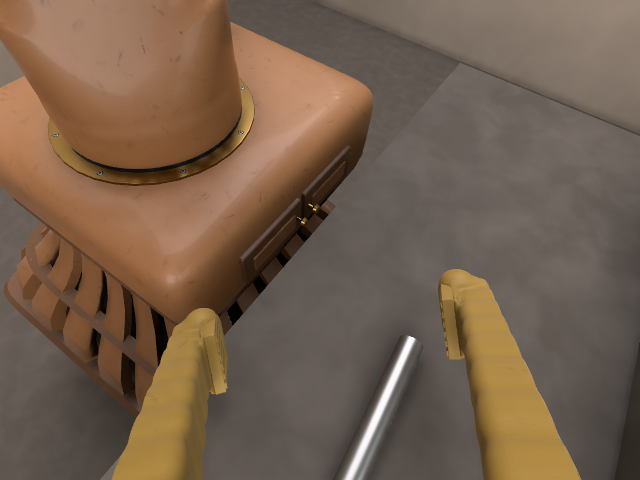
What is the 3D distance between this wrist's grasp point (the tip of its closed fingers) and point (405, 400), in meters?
0.082

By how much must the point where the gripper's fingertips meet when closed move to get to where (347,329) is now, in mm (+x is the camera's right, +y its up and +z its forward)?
(14, -17, 49)

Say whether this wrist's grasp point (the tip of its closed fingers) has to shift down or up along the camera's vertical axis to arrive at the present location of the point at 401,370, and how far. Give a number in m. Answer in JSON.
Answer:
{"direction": "down", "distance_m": 0.037}

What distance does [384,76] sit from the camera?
1.682m

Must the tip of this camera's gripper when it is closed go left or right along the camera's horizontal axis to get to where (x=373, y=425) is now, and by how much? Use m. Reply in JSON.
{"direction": "right", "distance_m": 0.026}

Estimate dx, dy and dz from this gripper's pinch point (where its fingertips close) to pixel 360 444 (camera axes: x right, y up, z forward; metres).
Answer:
(0.017, -0.072, -0.007)

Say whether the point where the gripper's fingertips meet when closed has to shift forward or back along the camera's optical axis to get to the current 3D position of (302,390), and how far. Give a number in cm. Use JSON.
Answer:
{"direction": "forward", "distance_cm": 2.4}

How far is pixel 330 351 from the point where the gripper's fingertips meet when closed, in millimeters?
50

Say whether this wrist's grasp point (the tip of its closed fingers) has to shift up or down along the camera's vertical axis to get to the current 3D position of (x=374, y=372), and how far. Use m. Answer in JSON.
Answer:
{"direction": "down", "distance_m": 0.044}

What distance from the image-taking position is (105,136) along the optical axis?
317 mm

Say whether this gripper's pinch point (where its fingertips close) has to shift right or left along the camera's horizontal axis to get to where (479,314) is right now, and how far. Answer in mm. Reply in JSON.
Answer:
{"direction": "right", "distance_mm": 64}

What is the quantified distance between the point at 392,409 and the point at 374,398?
0.013 m

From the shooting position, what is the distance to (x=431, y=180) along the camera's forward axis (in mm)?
365

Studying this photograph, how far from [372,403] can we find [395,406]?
0.57 inches

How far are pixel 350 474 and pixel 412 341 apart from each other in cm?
9.1

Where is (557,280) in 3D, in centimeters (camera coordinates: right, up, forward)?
(19.9, -3.4, 31.2)

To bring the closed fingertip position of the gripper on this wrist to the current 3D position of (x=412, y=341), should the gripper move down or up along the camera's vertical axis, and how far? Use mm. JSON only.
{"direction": "down", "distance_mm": 21}

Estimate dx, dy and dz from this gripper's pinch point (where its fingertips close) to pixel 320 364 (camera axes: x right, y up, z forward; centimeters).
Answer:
(-0.6, -3.8, 3.4)

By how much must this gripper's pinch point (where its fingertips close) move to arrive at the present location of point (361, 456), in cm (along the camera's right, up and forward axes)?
(1.7, -7.7, -1.1)

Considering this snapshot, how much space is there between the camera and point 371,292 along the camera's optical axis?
0.295 m
